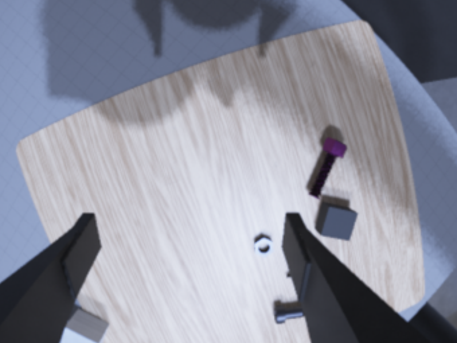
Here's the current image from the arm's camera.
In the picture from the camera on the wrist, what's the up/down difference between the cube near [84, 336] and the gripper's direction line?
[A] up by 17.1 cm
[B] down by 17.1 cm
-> [B] down by 17.1 cm
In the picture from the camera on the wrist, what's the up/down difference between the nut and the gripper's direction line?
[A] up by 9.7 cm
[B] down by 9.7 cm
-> [B] down by 9.7 cm
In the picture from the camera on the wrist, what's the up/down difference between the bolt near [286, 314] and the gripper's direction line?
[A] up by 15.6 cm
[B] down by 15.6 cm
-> [B] down by 15.6 cm
